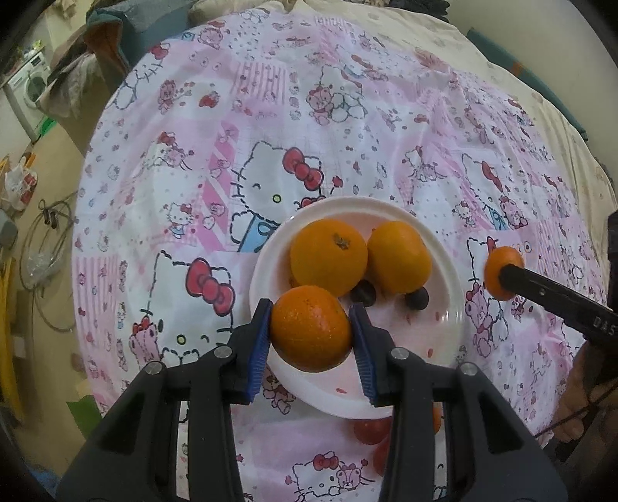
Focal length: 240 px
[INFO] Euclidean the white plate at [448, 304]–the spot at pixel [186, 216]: 260 mm
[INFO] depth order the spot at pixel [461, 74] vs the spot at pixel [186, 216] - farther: the spot at pixel [461, 74]
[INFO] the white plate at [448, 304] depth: 203 mm
